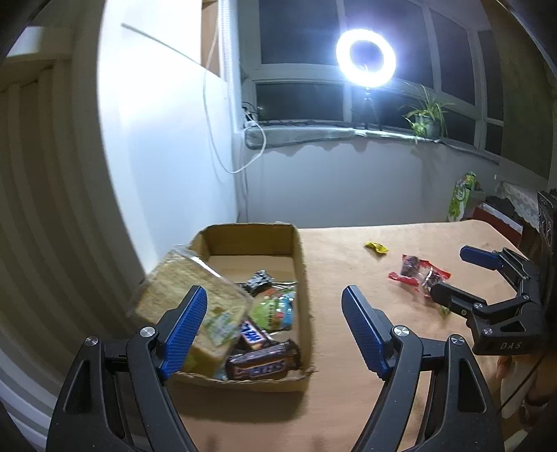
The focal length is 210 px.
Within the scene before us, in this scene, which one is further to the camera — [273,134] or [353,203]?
[353,203]

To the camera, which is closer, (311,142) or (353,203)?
(311,142)

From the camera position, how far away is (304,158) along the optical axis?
785mm

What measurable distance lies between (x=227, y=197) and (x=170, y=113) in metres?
0.409

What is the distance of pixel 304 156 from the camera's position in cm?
78.2

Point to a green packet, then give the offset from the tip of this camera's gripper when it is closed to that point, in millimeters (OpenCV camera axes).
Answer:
(273,311), offset (-1, 63, 121)

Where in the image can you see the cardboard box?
(301, 278)

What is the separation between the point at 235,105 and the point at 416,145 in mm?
792

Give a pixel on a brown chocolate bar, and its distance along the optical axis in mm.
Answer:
[263, 365], 185 mm

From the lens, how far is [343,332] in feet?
0.787

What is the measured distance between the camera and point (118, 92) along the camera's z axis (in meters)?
0.133

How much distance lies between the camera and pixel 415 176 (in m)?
0.813

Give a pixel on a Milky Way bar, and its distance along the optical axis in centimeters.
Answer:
[252,335], 21.7 centimeters

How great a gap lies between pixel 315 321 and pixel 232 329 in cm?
11.3

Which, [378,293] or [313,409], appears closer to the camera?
[313,409]

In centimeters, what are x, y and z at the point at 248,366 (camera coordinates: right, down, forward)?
(-2.6, 13.4, 18.1)

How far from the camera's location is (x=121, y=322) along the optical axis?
10.15 inches

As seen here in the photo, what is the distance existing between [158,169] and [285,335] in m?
0.267

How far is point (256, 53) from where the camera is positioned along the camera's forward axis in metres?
1.108

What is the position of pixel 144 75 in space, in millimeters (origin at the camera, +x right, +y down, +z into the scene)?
(-159, -191, 172)

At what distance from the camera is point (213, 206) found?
20.19 inches
